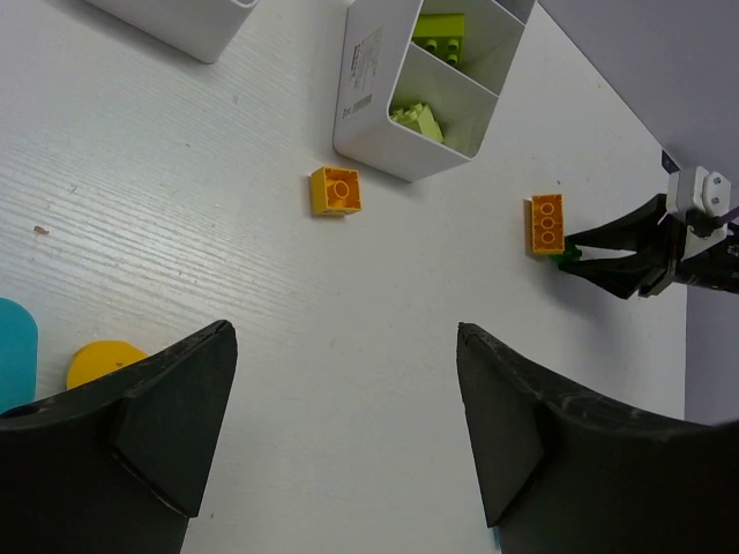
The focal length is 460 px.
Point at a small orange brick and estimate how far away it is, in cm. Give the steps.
Position in the image: (337, 192)
Endpoints: (308, 193), (359, 189)
Size in the image = √((359 - 308)² + (193 - 189)²) = 51 px
Physical size ≈ 3.9 cm
Distance = focal length × physical size / size in the image = 460 × 3.9 / 51 = 35.2 cm
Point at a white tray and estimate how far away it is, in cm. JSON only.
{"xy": [367, 98], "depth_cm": 32.9}
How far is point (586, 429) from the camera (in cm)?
6.3
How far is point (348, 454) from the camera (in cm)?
34.5
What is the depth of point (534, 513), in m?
0.081
